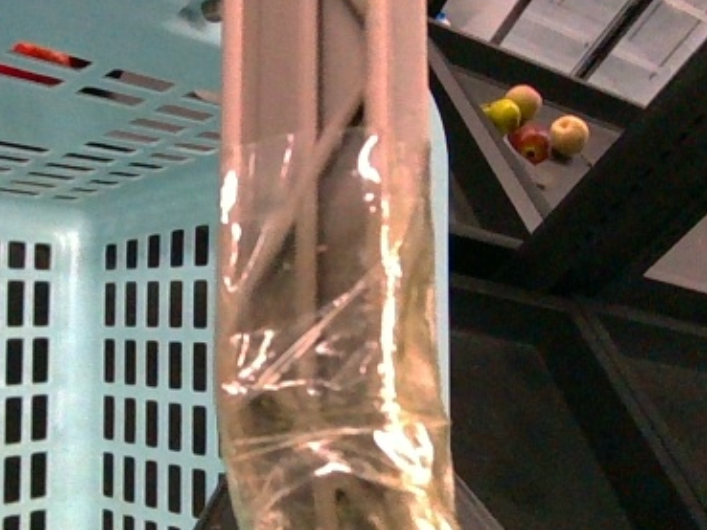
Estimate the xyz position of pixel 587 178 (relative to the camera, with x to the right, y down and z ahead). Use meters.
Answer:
(0.280, -0.105, 0.972)

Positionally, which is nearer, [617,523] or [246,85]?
[246,85]

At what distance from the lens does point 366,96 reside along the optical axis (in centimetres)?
7.4

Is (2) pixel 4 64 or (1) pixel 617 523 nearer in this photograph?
(2) pixel 4 64

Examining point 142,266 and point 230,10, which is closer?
point 230,10

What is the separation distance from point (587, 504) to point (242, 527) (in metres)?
0.91

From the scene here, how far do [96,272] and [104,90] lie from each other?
6.53 inches

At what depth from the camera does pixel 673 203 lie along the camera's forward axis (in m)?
0.95

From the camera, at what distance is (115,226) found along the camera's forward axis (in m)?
0.35

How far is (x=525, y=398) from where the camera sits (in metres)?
0.97

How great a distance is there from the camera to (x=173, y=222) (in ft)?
1.07

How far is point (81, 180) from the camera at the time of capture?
30.3 cm

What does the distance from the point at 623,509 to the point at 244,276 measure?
0.95 m

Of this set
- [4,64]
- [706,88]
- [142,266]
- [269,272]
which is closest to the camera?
[269,272]

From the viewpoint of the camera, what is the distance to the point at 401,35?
0.245ft

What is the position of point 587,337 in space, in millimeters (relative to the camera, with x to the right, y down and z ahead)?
(290, 91, 1008)

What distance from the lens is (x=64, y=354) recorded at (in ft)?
1.16

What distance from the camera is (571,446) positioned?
3.115 feet

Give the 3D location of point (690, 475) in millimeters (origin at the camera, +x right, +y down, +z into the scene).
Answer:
(375, 237, 914)

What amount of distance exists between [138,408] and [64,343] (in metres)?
0.05

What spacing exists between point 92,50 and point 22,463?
22.9 centimetres

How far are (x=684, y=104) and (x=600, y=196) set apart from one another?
14.0 centimetres

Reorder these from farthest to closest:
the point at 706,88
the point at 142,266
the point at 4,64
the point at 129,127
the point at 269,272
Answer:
the point at 706,88 > the point at 142,266 > the point at 129,127 > the point at 4,64 > the point at 269,272
